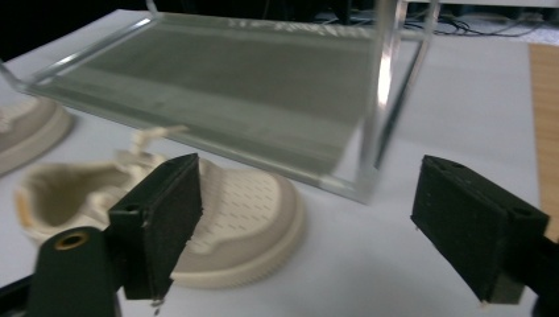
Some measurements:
What's the distance to point (x=517, y=194) from the camera position?
18.9 cm
which is nearer, point (x=270, y=32) or the shoe at (x=218, y=218)
the shoe at (x=218, y=218)
ok so point (x=537, y=259) and point (x=324, y=111), which one is further away from the camera in this shot
point (x=324, y=111)
Which one is farther, camera-wise: point (x=119, y=57) or point (x=435, y=296)?
point (x=119, y=57)
Estimate the camera's range to point (x=253, y=42).
40.4 cm
What's the spatial distance between the shoe at (x=218, y=218) and point (x=537, y=259)?
13.1 cm
